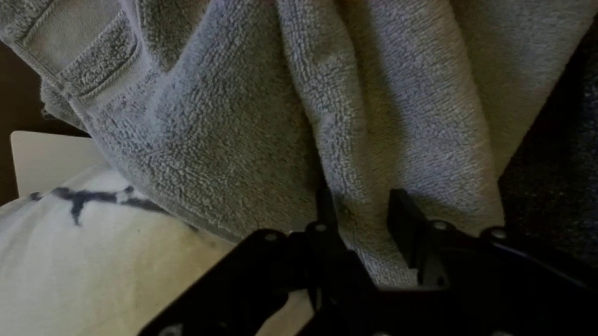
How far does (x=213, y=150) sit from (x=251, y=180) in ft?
0.072

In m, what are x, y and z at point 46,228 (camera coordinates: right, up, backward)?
(-0.119, -0.028, -0.160)

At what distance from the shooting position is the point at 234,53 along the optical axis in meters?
0.150

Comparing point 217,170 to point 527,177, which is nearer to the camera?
point 217,170

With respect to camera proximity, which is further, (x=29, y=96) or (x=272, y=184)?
(x=29, y=96)

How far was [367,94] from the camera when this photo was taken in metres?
0.179

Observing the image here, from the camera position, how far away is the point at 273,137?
0.162 metres

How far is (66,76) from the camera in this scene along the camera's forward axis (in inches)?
7.88

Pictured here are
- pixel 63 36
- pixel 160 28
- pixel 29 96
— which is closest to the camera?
pixel 160 28

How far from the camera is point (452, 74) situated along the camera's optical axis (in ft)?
0.516

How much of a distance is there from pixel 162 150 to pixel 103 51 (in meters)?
0.093

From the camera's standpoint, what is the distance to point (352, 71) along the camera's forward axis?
0.532ft

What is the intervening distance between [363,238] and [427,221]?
0.047 m

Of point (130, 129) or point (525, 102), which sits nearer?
point (130, 129)

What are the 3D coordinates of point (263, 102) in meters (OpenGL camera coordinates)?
(-0.017, 0.031, -0.157)

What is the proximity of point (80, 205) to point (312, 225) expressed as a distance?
115 mm

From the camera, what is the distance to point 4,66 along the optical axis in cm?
22.0

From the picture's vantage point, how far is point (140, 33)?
0.177 meters

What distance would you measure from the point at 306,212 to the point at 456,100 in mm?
90

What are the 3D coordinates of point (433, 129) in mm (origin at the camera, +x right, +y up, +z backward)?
(64, 20, -165)

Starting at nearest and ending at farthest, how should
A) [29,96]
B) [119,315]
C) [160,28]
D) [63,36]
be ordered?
[119,315] → [160,28] → [63,36] → [29,96]

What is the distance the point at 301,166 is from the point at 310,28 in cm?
6.5

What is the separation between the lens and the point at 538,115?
20.5cm
